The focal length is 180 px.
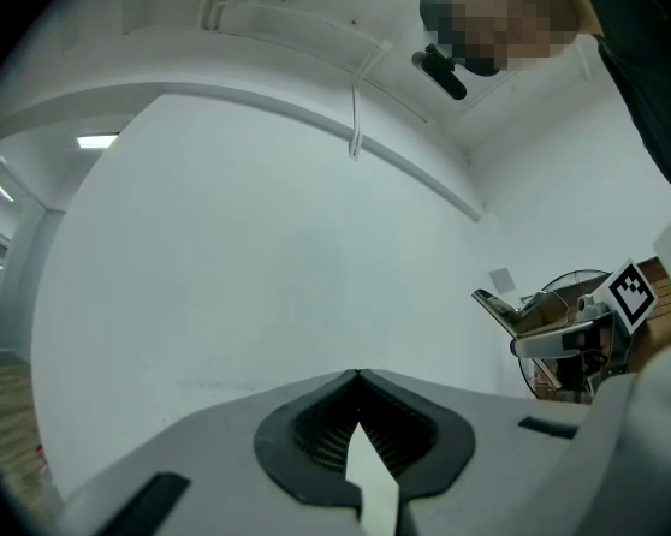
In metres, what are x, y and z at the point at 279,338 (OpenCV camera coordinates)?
(-0.151, 0.185, 0.455)

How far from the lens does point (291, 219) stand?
1.928ft

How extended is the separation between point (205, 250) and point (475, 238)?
1.66m

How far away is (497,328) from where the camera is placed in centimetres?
98.1

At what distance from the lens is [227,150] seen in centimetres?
57.0

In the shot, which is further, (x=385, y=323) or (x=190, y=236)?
(x=385, y=323)

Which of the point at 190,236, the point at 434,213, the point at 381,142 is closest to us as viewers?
the point at 190,236

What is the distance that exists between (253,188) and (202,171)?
0.19 metres

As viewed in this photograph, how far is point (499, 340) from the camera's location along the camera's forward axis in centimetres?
95.6

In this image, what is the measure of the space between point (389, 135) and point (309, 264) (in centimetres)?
103.2

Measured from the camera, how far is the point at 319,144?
2.528 ft

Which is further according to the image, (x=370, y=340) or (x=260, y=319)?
(x=370, y=340)

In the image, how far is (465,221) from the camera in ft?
3.97

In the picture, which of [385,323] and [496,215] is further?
[496,215]

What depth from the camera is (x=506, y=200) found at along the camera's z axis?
1.21 meters

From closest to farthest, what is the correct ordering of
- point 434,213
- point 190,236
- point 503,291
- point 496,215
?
point 190,236 → point 434,213 → point 503,291 → point 496,215

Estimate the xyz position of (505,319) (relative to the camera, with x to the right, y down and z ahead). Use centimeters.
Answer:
(25.5, 7.4, 19.9)

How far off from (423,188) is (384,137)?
0.40 metres

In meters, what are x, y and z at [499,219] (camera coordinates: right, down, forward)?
(1.462, -0.474, 1.249)

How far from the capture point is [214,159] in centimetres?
53.9

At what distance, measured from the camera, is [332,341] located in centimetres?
50.8

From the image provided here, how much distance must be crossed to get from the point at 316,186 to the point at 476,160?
2072mm

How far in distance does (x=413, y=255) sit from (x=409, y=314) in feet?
0.91
